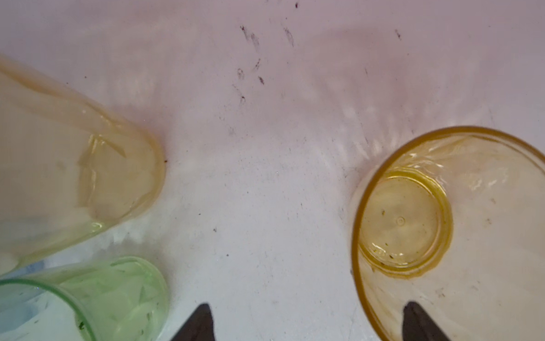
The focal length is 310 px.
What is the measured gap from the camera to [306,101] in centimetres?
20.1

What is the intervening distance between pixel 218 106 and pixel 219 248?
0.283 ft

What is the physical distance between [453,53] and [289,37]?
110 millimetres

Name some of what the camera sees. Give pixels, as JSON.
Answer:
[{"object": "short amber glass", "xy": [473, 251]}]

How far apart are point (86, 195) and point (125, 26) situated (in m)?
0.14

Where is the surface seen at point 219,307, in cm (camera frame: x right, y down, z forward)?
(-3.2, 7.9, 20.6)

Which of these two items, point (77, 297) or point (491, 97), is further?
point (491, 97)

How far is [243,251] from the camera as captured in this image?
0.20m

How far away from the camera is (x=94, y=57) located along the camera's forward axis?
220 millimetres

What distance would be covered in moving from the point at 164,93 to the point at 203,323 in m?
0.16

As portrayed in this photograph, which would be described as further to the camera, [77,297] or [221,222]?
[221,222]

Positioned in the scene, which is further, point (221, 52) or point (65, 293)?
point (221, 52)

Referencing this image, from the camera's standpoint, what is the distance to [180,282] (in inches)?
8.23

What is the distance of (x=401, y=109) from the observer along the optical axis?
0.635 feet

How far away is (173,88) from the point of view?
0.21 m

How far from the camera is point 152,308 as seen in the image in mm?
182

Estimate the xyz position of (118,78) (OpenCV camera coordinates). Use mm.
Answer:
(-104, -60, 217)

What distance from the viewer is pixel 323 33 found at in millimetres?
201
